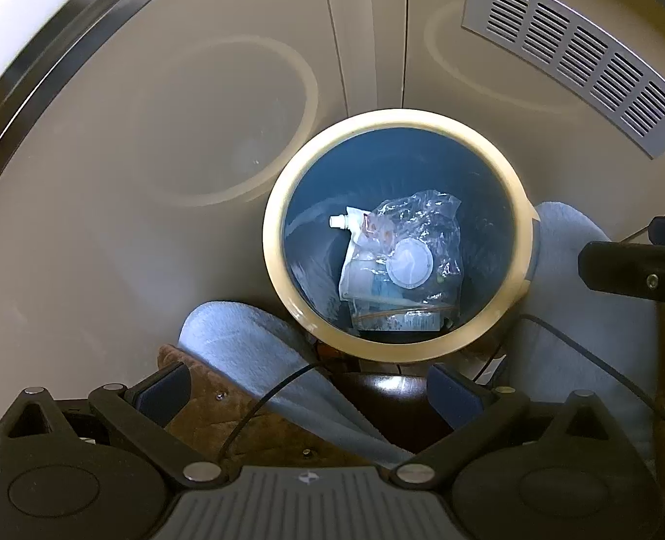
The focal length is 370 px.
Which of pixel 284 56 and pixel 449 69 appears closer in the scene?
pixel 284 56

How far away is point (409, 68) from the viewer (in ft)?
1.27

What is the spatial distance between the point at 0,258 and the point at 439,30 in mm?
428

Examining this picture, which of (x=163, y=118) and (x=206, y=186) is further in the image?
(x=206, y=186)

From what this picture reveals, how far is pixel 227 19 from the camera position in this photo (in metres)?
0.20

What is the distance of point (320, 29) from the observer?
0.29 m

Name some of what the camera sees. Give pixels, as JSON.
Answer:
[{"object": "clear plastic bag", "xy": [417, 251]}, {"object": "spout pouch", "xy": [351, 226]}, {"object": "blue bin", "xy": [398, 121]}]

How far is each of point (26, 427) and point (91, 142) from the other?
183 millimetres

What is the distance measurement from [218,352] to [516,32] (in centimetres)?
37.8

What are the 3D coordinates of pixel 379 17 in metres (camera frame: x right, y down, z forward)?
(0.056, -0.281, 0.329)

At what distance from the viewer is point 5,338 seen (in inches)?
7.14

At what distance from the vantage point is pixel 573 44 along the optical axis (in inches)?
8.32

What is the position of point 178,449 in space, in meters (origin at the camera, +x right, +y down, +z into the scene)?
(-0.031, 0.037, 0.063)

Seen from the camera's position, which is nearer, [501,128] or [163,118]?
[163,118]

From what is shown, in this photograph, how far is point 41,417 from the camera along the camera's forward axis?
69mm

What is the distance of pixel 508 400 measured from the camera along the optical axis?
3.40 inches

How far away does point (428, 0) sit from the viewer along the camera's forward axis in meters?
0.27

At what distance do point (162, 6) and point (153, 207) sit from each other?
0.527ft
